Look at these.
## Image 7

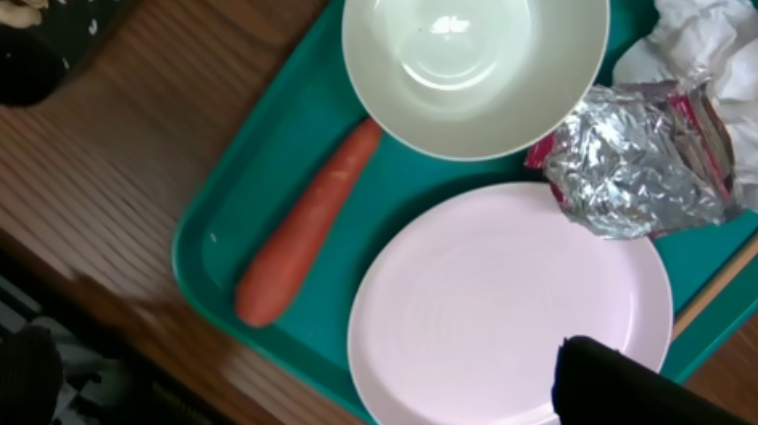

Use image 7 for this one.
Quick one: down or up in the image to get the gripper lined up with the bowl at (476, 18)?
Up
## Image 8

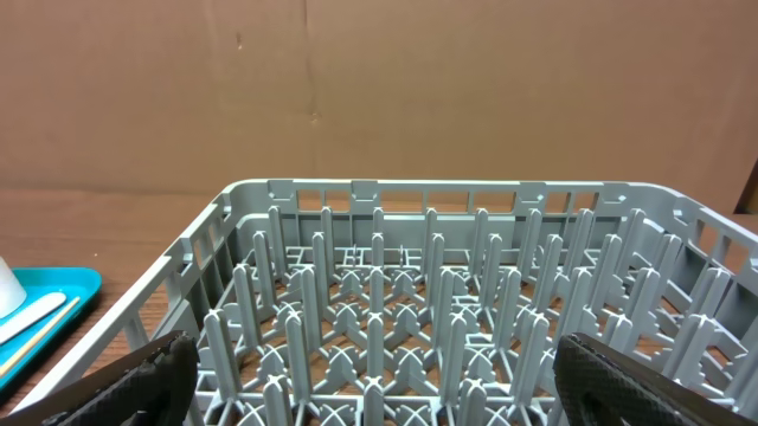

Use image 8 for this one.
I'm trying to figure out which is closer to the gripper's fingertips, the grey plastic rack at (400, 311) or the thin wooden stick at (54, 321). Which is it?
The grey plastic rack
